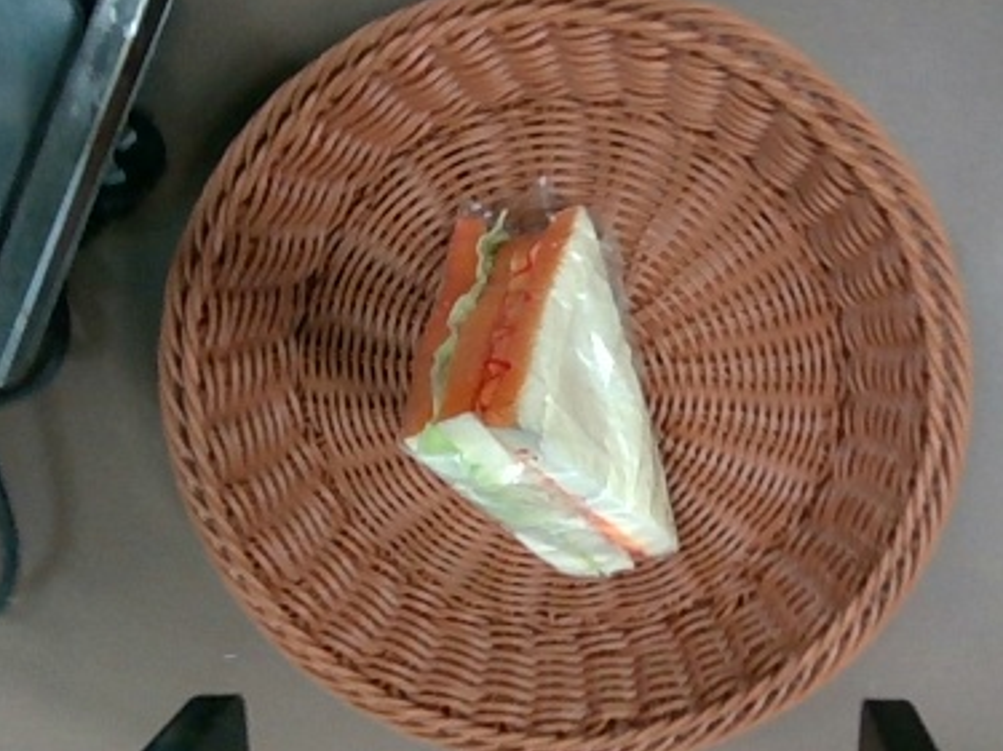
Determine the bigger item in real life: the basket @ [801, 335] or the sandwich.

basket

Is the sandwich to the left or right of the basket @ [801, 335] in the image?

left

